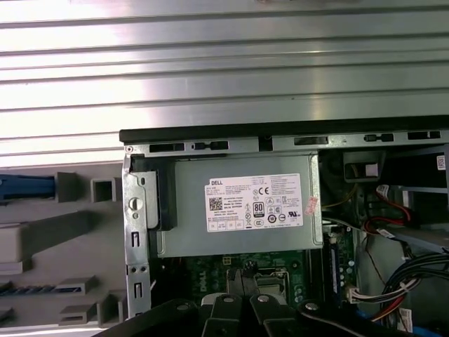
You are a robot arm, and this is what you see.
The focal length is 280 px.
What length does the power supply box have? Give it in cm.
11.2 cm
From where this photo was taken, how far away is the power supply box? Give it in cm.
22.2 cm
Tell me how wide the power supply box is. Give it in cm.
7.5 cm
